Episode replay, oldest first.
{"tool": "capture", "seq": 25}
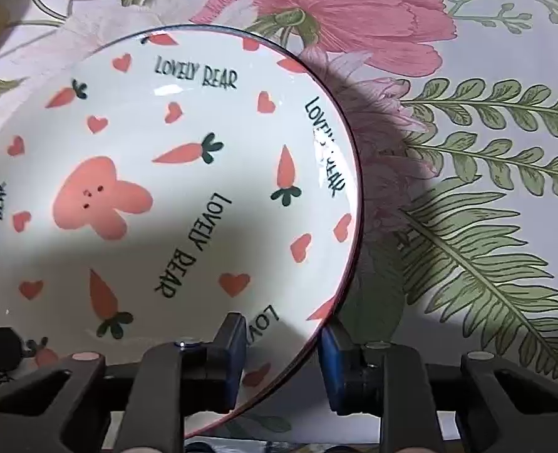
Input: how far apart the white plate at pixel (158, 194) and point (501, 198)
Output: 169 mm.
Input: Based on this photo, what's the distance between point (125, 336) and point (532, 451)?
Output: 170 mm.
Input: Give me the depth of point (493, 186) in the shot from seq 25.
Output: 221 mm.
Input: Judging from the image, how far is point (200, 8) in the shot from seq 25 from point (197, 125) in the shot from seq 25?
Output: 122 mm.
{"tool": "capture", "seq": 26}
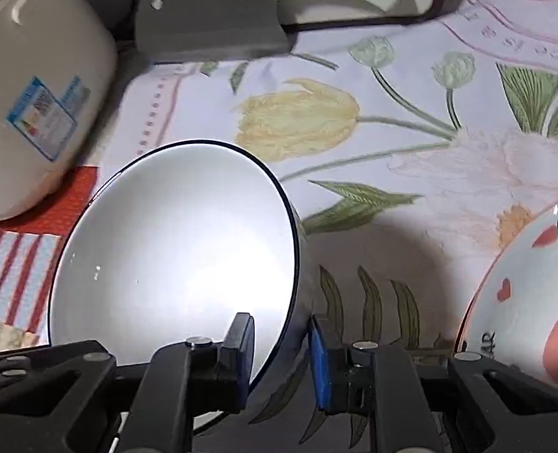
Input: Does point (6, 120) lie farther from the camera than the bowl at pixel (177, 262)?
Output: Yes.
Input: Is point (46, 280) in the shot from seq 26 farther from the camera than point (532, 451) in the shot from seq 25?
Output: Yes.
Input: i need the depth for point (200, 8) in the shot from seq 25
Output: 282 mm.
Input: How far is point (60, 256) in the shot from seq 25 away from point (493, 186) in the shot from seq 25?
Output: 216 mm.
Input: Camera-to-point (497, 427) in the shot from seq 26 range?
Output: 63 mm.
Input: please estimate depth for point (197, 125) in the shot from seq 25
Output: 212 mm.
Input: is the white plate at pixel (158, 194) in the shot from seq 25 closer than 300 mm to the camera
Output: Yes.
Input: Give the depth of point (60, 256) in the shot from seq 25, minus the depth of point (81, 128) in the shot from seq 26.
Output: -189 mm.
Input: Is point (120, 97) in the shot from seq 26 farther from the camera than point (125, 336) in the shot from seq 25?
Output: Yes.
